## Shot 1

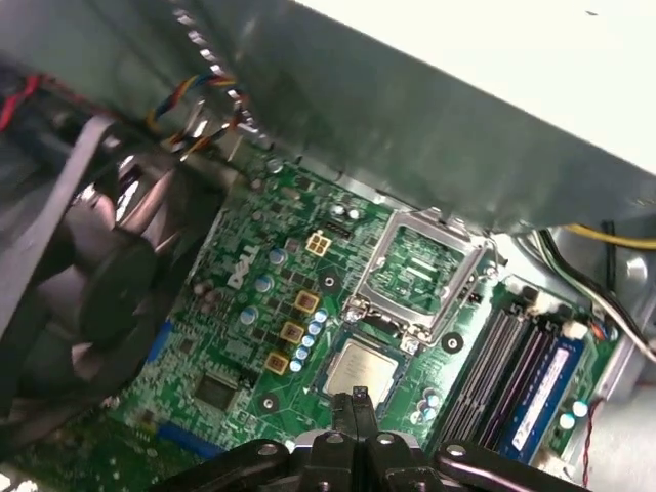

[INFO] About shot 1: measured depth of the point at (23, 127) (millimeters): 84
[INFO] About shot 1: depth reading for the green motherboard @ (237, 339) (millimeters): 224
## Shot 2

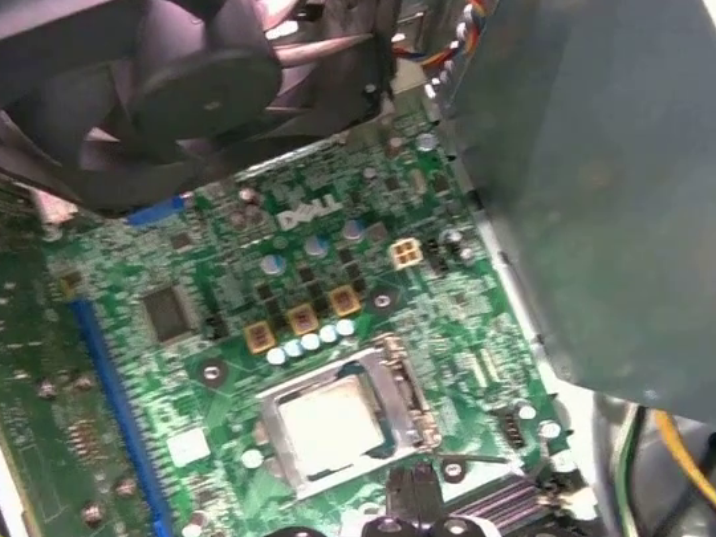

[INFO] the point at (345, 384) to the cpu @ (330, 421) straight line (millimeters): 16
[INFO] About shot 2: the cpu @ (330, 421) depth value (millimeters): 209
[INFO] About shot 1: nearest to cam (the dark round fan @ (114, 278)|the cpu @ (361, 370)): dark round fan
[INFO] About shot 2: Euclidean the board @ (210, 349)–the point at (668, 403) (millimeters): 165
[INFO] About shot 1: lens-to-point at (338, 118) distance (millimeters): 143
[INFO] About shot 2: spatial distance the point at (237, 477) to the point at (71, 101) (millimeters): 152
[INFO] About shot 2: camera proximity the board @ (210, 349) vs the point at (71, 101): point at (71, 101)
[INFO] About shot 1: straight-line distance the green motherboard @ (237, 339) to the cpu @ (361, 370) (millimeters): 70
